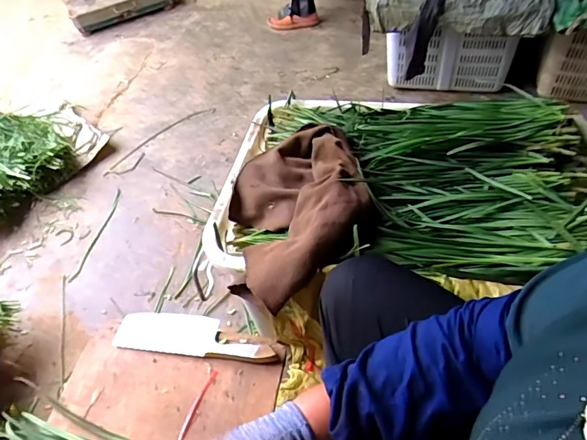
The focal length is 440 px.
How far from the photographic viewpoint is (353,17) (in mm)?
2131

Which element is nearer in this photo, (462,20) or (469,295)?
(469,295)

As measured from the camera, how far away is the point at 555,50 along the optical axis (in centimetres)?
138.9

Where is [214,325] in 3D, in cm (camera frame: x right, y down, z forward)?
(-13.6, 18.3, 76.3)

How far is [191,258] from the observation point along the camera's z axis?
1.221 metres

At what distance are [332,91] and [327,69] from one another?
14.5 cm

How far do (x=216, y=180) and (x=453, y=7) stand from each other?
0.900 meters

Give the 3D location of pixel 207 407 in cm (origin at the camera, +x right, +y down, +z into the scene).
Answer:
(-13.1, 28.6, 67.0)

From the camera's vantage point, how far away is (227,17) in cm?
220.1

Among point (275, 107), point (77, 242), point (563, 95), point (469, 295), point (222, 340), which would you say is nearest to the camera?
point (469, 295)

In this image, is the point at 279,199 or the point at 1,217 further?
the point at 1,217

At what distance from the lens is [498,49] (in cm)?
154.4

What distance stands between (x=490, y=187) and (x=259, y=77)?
1228 millimetres

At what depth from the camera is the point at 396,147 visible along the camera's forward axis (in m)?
0.842

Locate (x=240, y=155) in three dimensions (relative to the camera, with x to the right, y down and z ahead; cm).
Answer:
(-10.8, -13.1, 89.3)

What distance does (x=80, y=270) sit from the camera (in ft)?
4.013

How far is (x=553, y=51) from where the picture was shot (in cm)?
138.3

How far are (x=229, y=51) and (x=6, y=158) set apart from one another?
3.318 feet

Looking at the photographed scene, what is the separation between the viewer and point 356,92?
1719mm

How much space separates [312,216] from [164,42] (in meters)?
1.686

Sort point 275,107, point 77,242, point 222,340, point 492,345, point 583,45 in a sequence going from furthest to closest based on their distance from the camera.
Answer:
point 583,45
point 77,242
point 275,107
point 222,340
point 492,345

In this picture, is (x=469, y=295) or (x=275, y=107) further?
(x=275, y=107)

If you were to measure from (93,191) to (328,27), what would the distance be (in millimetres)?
1313
